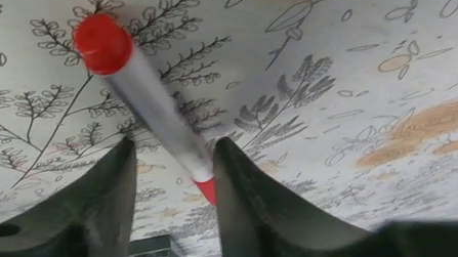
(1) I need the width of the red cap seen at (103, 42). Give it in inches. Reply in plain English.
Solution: Just about 0.5 in.
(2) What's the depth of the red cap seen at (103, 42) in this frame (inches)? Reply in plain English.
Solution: 3.5 in.
